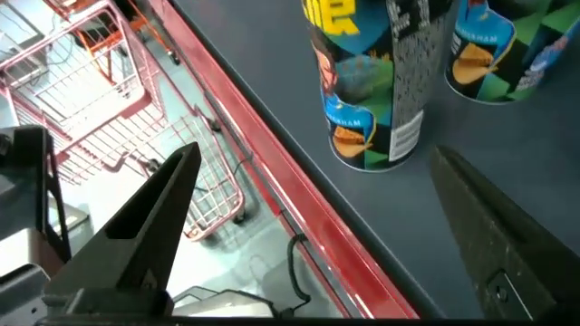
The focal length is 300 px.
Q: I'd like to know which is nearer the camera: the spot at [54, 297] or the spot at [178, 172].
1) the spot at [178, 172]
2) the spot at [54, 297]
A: 2)
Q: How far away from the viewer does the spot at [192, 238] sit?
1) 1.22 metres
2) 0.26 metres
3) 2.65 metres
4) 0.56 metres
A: 1)
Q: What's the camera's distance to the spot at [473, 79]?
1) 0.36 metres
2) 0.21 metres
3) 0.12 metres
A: 2)
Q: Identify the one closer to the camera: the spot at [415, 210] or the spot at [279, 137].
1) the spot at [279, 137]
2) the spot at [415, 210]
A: 2)
